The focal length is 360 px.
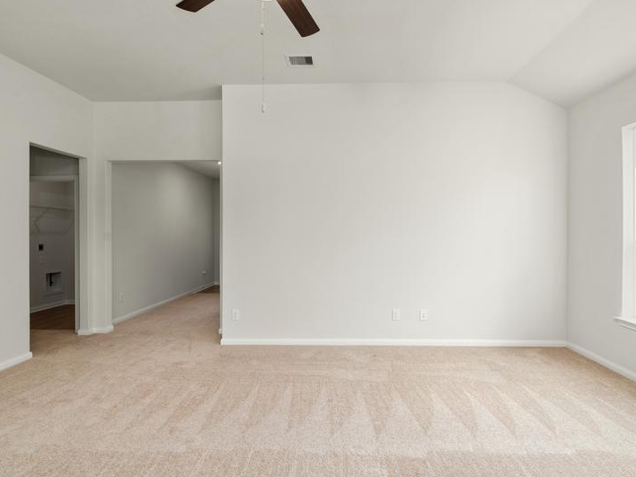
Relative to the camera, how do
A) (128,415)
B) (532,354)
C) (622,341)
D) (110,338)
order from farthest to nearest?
1. (110,338)
2. (532,354)
3. (622,341)
4. (128,415)

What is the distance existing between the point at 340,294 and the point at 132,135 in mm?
3167

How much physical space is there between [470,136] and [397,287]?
1815 millimetres

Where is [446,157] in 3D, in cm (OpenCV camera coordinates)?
(141, -88, 380)

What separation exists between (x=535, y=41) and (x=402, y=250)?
221cm

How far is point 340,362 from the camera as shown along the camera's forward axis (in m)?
3.33

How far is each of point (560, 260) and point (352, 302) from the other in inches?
89.7

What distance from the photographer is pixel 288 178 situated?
3930 mm

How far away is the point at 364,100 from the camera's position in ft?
12.7

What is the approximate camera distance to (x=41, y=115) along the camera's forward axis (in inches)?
150

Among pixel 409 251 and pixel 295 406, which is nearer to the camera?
pixel 295 406

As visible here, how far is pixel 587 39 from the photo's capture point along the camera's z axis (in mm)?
2646

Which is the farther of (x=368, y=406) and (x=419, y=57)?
(x=419, y=57)

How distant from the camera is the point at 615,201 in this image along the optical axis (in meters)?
3.02

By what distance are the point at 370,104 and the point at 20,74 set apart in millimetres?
3409

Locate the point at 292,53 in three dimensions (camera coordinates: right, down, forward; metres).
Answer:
(-0.22, -1.67, 3.24)

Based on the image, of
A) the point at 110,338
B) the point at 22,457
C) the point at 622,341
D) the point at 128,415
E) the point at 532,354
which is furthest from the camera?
the point at 110,338

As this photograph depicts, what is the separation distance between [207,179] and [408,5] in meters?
6.71

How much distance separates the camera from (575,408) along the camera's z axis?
2.37 metres

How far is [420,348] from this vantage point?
3705 mm

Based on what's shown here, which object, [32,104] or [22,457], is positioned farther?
[32,104]

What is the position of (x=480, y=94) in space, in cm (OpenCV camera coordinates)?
(176, -155, 376)

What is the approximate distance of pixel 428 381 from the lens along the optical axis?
287 centimetres
